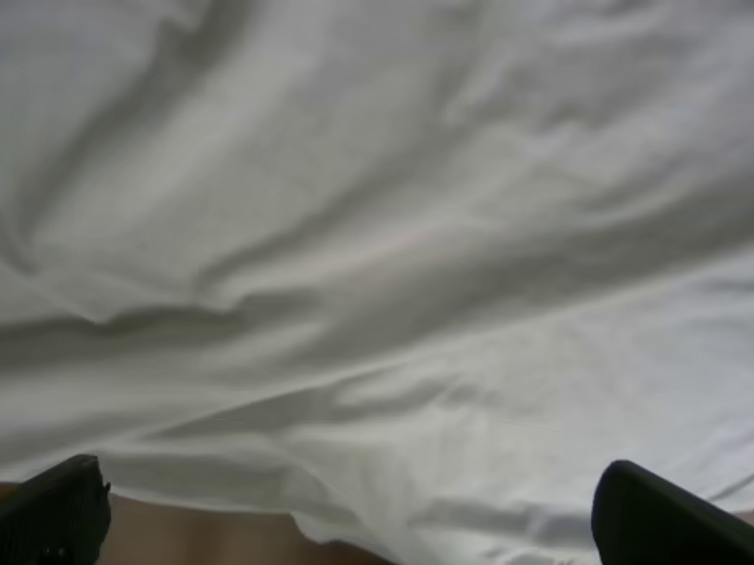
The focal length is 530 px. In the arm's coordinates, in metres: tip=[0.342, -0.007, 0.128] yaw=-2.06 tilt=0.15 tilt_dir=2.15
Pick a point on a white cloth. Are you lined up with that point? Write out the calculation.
White cloth: pixel (360, 259)
Spot straight below the gripper: (378, 196)
Gap right in the picture ~ -0.007 m
Gap up in the picture ~ -0.027 m
Picture right, in the arm's axes = (cos(yaw), sin(yaw)) = (cos(-2.06), sin(-2.06)) = (-0.470, -0.883)
Picture up, in the arm's axes = (-sin(yaw), cos(yaw)) = (0.883, -0.470)
Move = gap right * picture right + gap up * picture up = -0.007 * (-0.470, -0.883) + (-0.027) * (0.883, -0.470) = (-0.021, 0.019) m
Goal = tip + move = (0.342, -0.007) + (-0.021, 0.019) = (0.321, 0.012) m
Length of the move = sqrt((-0.021)**2 + 0.019**2) = 0.028 m
Lined up (within 0.02 m)? 0.028 >= 0.02, so no
